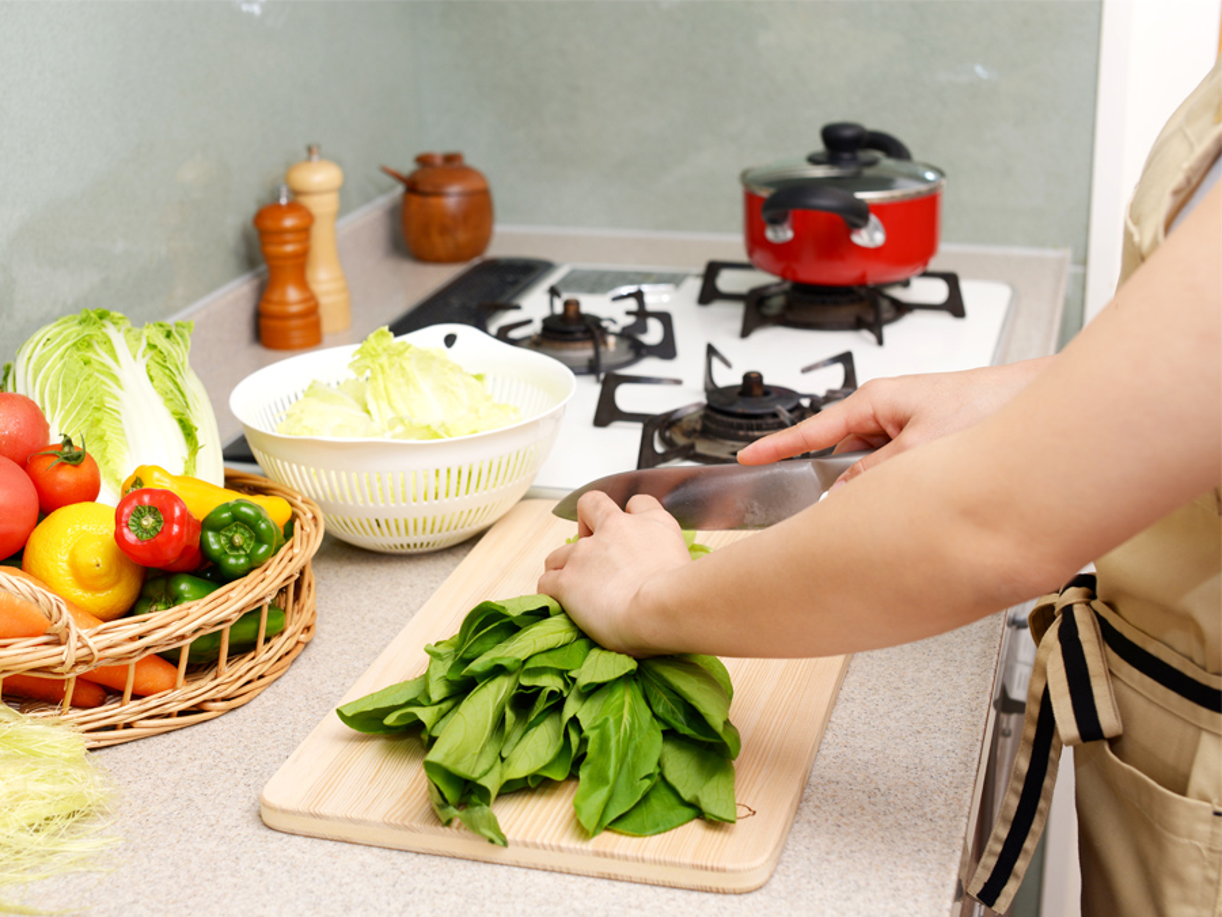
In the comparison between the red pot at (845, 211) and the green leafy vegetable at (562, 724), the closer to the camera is the green leafy vegetable.
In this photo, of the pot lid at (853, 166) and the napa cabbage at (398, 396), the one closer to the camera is the napa cabbage.
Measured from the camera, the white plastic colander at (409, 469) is 1.25 m away.
